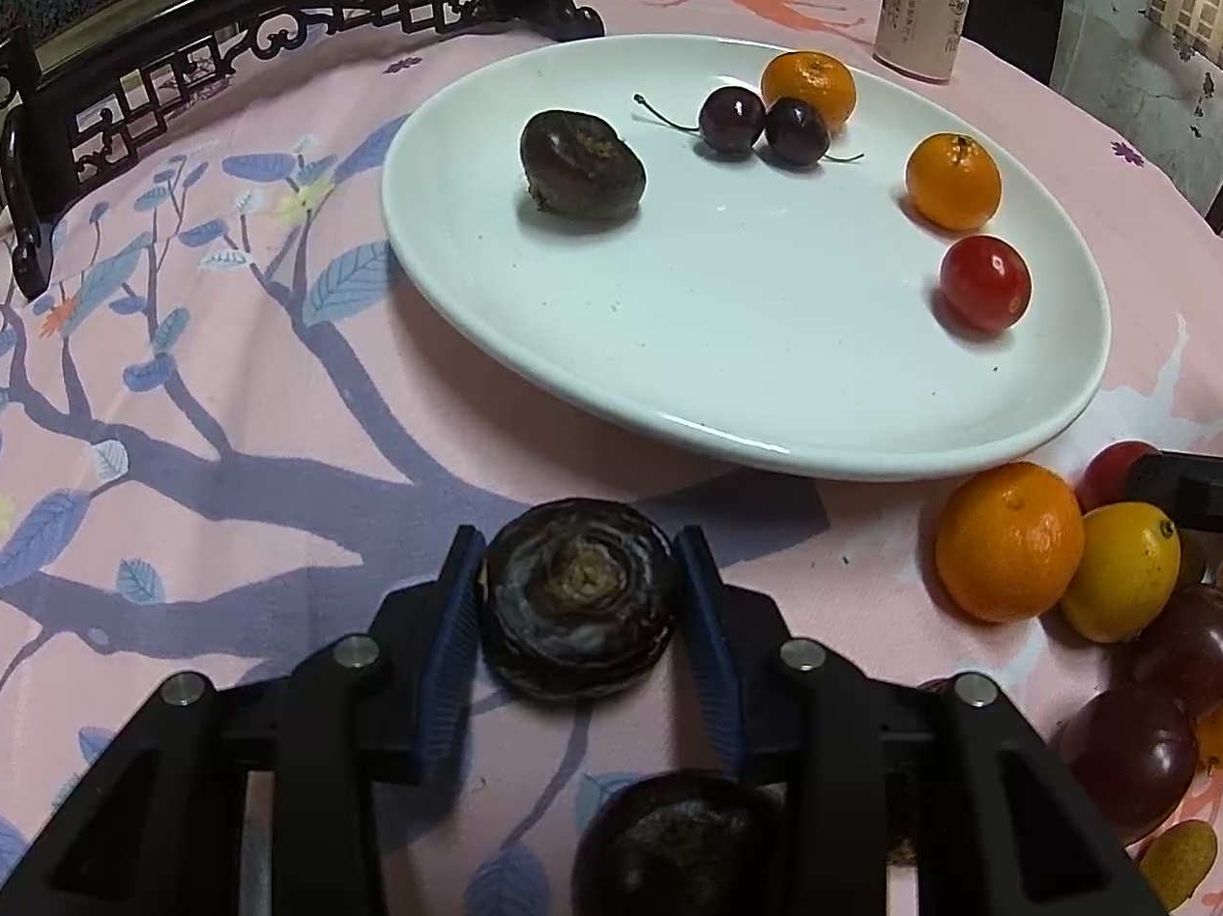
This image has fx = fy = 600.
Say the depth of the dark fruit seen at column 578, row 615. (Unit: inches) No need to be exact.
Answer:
4 in.
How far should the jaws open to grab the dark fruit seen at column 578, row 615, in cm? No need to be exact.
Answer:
3 cm.
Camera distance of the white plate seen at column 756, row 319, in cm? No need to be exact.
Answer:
17 cm.
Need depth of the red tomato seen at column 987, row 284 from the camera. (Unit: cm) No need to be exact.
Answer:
15 cm.
